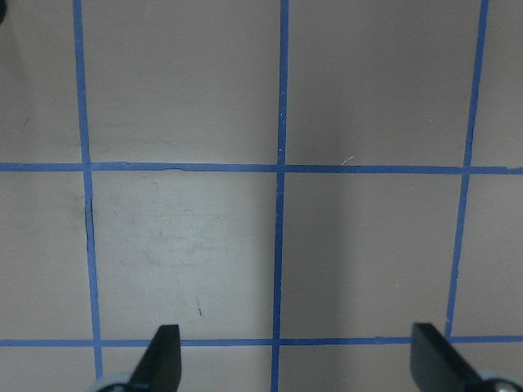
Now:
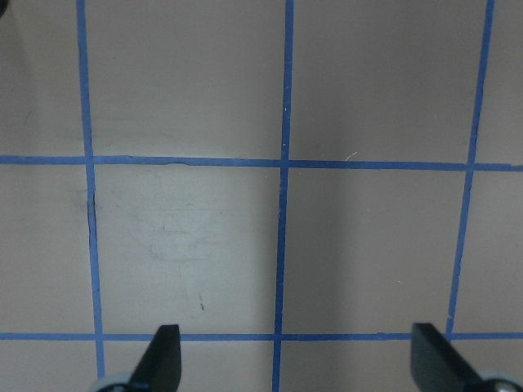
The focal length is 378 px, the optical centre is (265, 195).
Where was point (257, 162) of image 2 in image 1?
[254, 167]
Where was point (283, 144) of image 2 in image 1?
[280, 149]
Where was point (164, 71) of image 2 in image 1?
[160, 78]
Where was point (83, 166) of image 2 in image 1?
[81, 172]
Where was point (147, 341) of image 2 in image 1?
[145, 347]
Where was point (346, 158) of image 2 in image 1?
[342, 163]
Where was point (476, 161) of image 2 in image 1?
[472, 164]
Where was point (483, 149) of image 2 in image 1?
[479, 152]
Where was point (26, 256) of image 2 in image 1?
[24, 263]
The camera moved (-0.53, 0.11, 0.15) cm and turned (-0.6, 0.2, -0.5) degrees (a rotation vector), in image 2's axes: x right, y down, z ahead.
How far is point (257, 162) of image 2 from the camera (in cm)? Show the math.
Match in image 1: (254, 167)
Lens distortion: small
With the camera's turn undone = (254, 167) rotated by (0.6, -0.2, 0.5) degrees = (253, 163)
Shift in x = 253 - 257 = -4 px, too small to triangulate
Depth by eye ≈ 47.3 cm
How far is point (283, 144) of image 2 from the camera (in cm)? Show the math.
Match in image 1: (280, 149)
Lens distortion: small
With the camera's turn undone = (280, 149) rotated by (0.6, -0.2, 0.5) degrees = (279, 145)
Shift in x = 279 - 283 = -4 px, too small to triangulate
Depth by eye ≈ 47.1 cm
